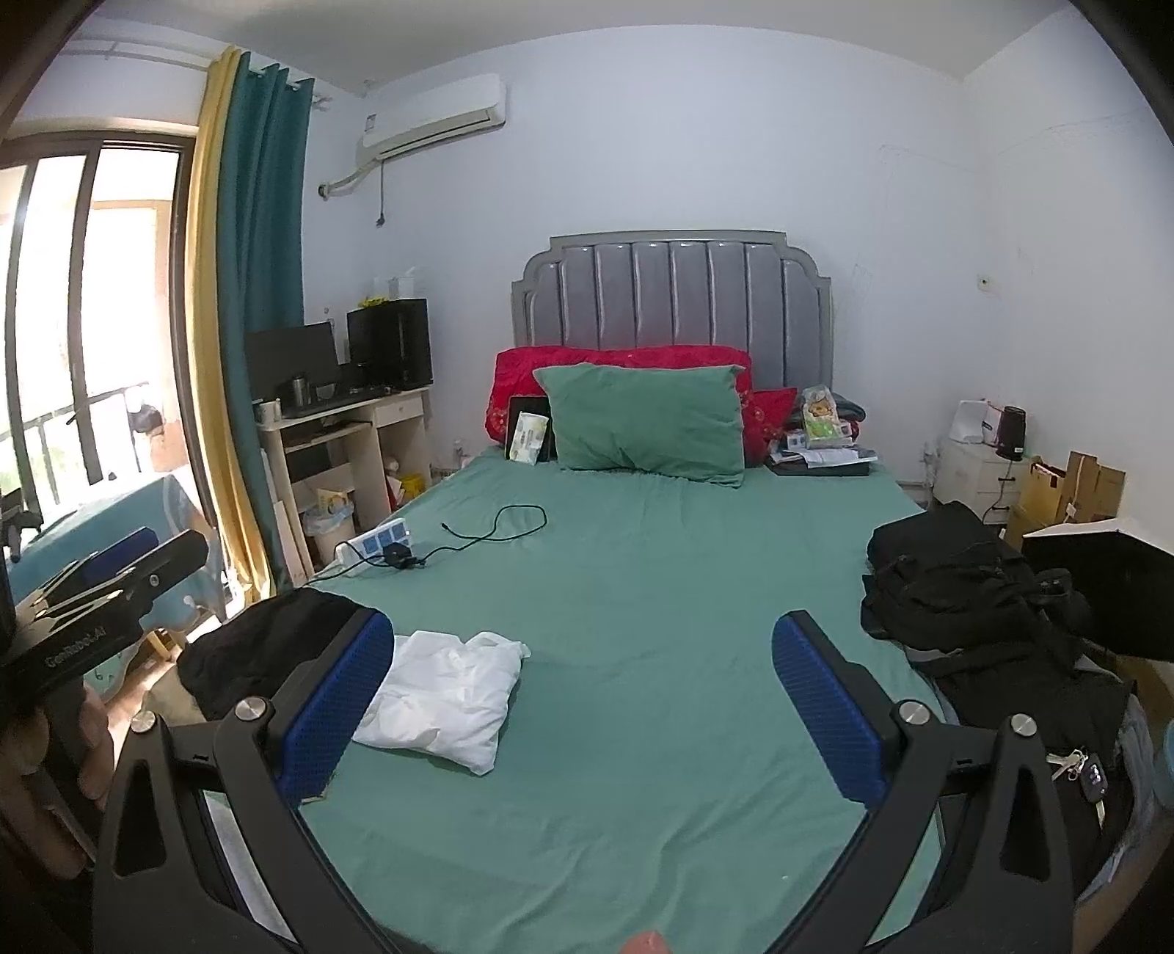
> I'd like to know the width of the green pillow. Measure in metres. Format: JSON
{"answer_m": 0.315}
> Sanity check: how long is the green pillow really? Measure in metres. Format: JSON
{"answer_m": 0.609}
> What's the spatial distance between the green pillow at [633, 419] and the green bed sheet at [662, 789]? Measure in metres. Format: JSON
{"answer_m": 1.103}
